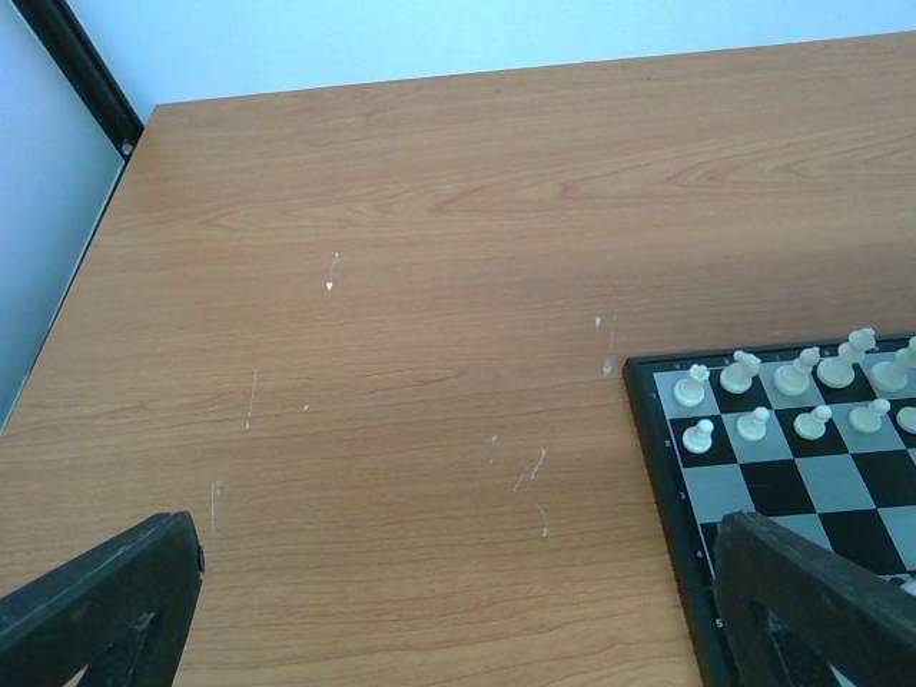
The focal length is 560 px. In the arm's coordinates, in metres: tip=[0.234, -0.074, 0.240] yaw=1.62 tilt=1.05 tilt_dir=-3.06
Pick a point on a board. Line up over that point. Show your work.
Board: pixel (840, 490)
Spot straight below the gripper: (485, 674)
Offset right in the picture ≈ 0.196 m
Offset up in the picture ≈ 0.084 m
Picture right, in the arm's axes = (cos(yaw), sin(yaw)) = (cos(1.62), sin(1.62)) = (-0.049, 0.999)
Picture up, in the arm's axes = (-sin(yaw), cos(yaw)) = (-0.999, -0.049)
Move = offset right * picture right + offset up * picture up = 0.196 * (-0.049, 0.999) + 0.084 * (-0.999, -0.049) = (-0.094, 0.192) m
Goal = tip + move = (0.234, -0.074) + (-0.094, 0.192) = (0.140, 0.118) m
Length of the move = sqrt((-0.094)^2 + 0.192^2) = 0.214 m
Already lined up (within 0.02 m)? 0.214 >= 0.02, so no
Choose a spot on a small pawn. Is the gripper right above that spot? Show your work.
Small pawn: pixel (809, 425)
Spot straight below the gripper: (485, 674)
Offset right in the picture ≈ 0.190 m
Offset up in the picture ≈ 0.120 m
Picture right, in the arm's axes = (cos(yaw), sin(yaw)) = (cos(1.62), sin(1.62)) = (-0.049, 0.999)
Picture up, in the arm's axes = (-sin(yaw), cos(yaw)) = (-0.999, -0.049)
Move = offset right * picture right + offset up * picture up = 0.190 * (-0.049, 0.999) + 0.120 * (-0.999, -0.049) = (-0.129, 0.184) m
Goal = tip + move = (0.234, -0.074) + (-0.129, 0.184) = (0.105, 0.110) m
Length of the move = sqrt((-0.129)^2 + 0.184^2) = 0.225 m
Lined up (within 0.02 m)? 0.225 >= 0.02, so no
